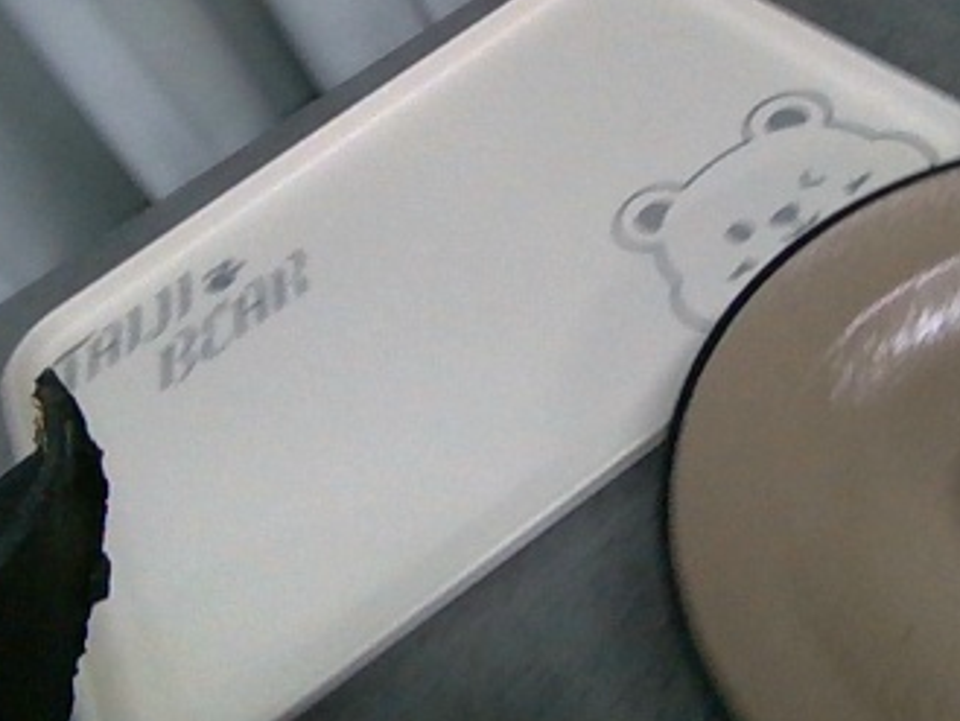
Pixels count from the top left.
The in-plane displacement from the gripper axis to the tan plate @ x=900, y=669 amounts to 9.8 cm to the right and 16.9 cm down.
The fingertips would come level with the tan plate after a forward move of 11.6 cm.
